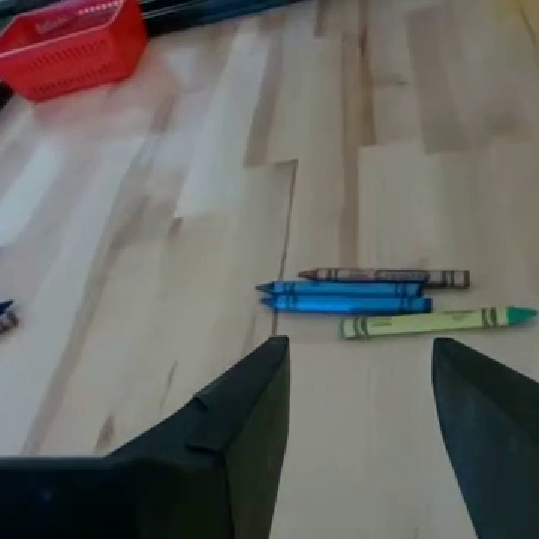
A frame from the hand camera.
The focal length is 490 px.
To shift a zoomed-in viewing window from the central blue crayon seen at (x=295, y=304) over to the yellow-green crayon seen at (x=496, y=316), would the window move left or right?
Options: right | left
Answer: right
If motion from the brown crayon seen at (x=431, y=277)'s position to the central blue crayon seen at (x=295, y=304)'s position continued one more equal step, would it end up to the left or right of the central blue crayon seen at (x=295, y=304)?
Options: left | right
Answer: left
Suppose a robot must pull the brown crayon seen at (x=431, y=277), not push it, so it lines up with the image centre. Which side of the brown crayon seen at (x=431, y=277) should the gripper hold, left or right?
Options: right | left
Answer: left
